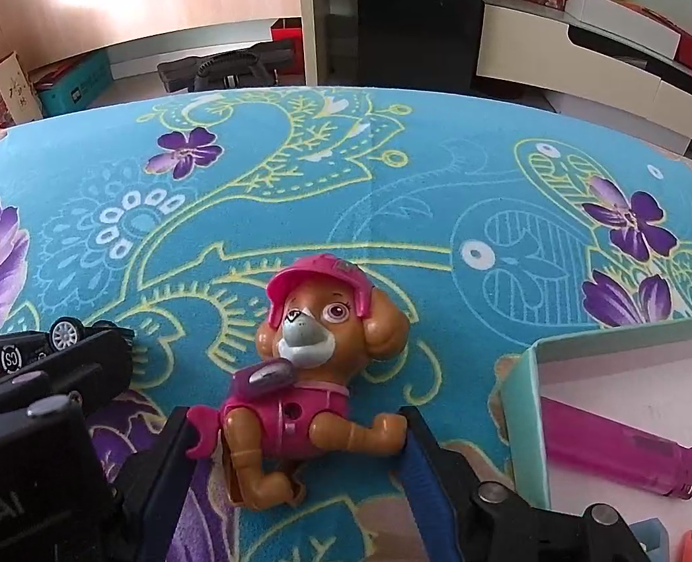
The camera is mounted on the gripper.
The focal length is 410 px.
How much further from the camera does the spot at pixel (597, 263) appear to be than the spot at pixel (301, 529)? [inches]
2.4
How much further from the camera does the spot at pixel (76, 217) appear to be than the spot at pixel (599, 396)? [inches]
2.1
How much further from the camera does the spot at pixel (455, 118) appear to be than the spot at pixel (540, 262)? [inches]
2.4
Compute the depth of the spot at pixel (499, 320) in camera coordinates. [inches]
5.7
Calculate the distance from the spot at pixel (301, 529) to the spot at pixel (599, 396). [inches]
4.4
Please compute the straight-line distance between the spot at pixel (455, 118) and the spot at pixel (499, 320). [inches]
5.3
